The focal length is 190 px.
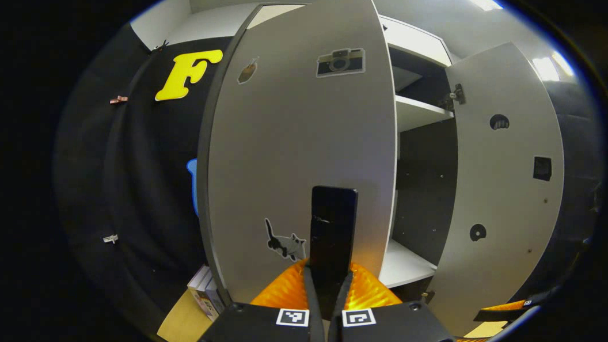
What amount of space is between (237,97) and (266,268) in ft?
0.58

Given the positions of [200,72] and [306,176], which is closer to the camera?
[306,176]

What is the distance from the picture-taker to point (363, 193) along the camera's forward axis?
4.20 inches

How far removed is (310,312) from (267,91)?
6.90 inches

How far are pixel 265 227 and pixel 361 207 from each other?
0.247 ft

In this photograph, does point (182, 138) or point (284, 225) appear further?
point (182, 138)

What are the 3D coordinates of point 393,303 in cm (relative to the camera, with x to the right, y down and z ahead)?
(4.1, 7.3, 5.9)

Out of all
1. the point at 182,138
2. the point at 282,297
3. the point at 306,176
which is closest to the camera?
the point at 282,297

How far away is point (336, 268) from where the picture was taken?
0.09 m

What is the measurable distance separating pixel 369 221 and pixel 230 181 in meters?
0.11

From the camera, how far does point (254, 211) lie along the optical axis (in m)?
0.14

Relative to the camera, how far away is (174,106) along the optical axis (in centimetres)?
49.2

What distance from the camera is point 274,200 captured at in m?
0.13

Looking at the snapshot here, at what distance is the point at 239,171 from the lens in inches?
5.64

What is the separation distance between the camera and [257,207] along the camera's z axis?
13.7cm

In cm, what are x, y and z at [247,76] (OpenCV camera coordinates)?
(-5.9, -10.6, 15.5)

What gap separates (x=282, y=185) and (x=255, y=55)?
0.511 feet

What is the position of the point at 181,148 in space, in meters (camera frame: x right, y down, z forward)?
(-0.391, -0.083, 0.486)

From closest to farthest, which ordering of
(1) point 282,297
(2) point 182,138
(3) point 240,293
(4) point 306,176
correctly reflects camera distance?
(1) point 282,297 → (4) point 306,176 → (3) point 240,293 → (2) point 182,138

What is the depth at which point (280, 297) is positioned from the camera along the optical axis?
0.07 metres

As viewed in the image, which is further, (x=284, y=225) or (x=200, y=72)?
(x=200, y=72)

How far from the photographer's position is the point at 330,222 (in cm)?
9.3

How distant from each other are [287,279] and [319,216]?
0.05 meters
